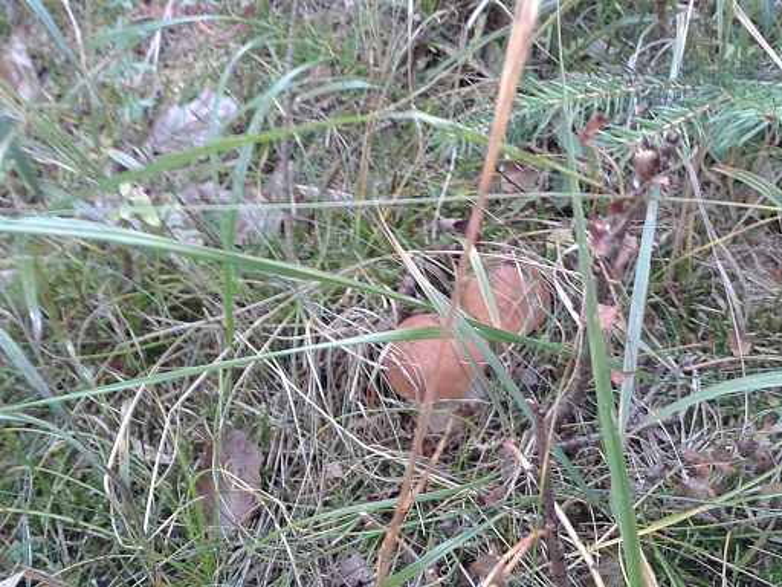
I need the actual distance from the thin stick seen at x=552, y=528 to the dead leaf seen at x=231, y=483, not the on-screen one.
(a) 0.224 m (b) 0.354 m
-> a
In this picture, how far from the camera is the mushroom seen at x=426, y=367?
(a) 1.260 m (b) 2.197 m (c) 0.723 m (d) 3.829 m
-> c
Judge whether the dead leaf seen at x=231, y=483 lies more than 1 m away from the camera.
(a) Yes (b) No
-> b
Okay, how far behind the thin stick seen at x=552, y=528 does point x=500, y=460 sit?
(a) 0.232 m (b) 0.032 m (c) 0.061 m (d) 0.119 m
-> d
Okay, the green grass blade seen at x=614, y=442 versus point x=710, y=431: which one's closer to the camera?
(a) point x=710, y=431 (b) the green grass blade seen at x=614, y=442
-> b
